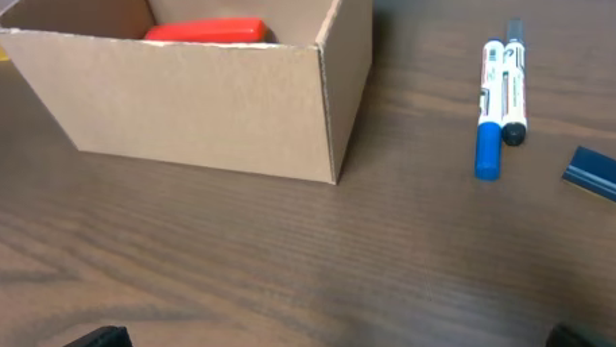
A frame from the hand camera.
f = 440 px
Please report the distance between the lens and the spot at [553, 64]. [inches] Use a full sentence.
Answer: The z-distance from the camera to the spot at [553, 64] is 13.1 in.
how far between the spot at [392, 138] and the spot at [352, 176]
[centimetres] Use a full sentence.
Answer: distance from the spot at [392, 138] to the spot at [352, 176] is roughly 4.4 cm
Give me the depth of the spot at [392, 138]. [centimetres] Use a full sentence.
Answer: In camera coordinates, the spot at [392, 138] has a depth of 29.8 cm.
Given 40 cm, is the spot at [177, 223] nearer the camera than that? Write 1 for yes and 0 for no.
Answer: 1
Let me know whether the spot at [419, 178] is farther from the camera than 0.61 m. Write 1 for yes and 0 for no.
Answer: 0
